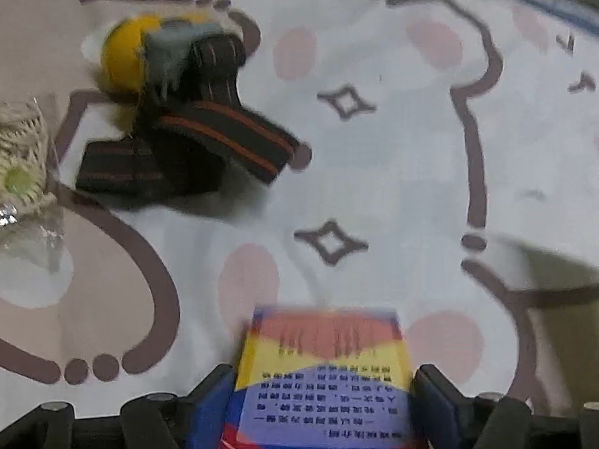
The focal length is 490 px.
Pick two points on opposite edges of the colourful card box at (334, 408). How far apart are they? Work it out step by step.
Real size ≈ 5.2 cm
Edge pixels: (228, 408), (409, 408)
Apparent size = 409 - 228 = 181 px
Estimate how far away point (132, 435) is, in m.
0.083
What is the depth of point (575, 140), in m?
0.330
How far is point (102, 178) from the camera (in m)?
0.215
